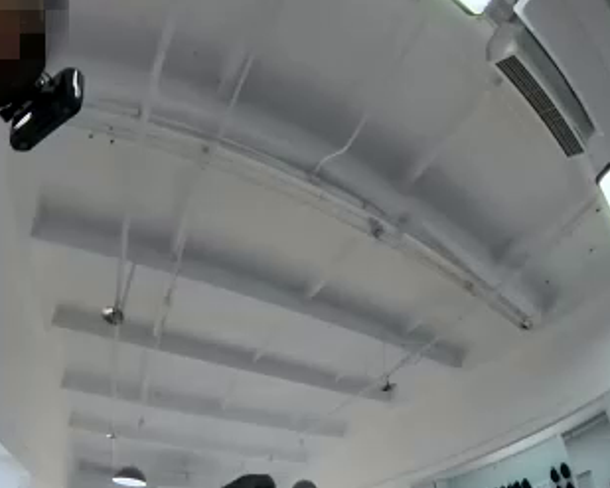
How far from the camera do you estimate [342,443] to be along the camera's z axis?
537.6 centimetres

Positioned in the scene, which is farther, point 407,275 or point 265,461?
point 265,461

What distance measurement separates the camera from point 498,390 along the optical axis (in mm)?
3677

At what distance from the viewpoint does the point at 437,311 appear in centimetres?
361.3

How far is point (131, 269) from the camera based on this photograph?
2502mm

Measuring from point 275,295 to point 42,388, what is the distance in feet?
11.985

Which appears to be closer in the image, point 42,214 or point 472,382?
point 42,214

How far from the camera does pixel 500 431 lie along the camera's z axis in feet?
10.907

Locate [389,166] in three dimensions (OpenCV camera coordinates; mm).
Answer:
(653, -610, 2438)

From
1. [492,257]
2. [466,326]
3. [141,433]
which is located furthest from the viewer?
[141,433]

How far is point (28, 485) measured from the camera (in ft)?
8.397

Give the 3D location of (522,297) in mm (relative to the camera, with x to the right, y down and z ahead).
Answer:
(2529, 436, 3182)

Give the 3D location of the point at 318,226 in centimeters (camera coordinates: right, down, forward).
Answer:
(12.3, -16.0, 276.9)

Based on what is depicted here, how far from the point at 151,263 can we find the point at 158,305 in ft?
2.577

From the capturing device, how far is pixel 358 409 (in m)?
4.955

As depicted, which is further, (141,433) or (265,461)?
(265,461)

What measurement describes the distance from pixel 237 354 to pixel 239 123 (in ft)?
9.809

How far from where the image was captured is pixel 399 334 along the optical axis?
3.821m

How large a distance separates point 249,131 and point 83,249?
1783 millimetres

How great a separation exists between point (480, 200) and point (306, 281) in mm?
1808

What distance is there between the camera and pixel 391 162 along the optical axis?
2419 millimetres

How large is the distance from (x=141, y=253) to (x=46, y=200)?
0.994 meters

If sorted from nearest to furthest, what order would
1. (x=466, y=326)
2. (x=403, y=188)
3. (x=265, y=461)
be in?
(x=403, y=188) → (x=466, y=326) → (x=265, y=461)
